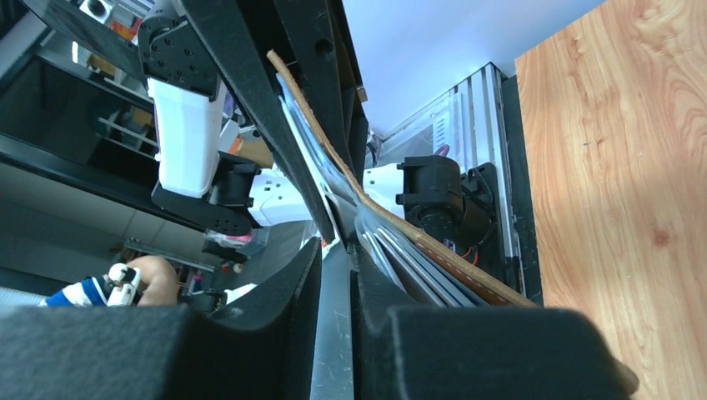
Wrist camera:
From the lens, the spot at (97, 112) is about 4045 mm away.
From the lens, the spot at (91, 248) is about 3723 mm away.
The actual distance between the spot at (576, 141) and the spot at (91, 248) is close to 4486 mm.
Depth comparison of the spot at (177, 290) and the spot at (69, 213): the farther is the spot at (69, 213).
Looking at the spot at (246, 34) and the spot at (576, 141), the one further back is the spot at (576, 141).
